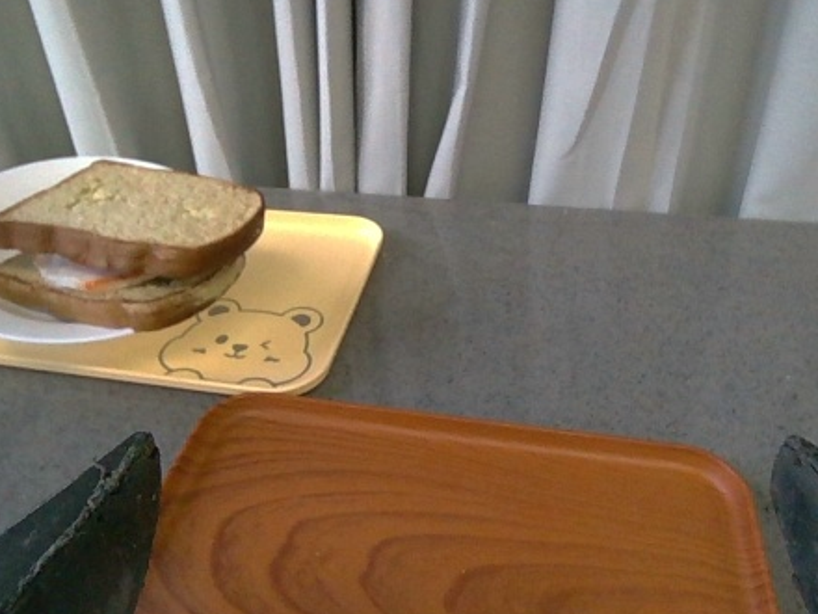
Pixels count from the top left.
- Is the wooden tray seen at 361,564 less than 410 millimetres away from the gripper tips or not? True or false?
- True
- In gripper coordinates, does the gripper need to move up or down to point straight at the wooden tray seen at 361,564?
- Down
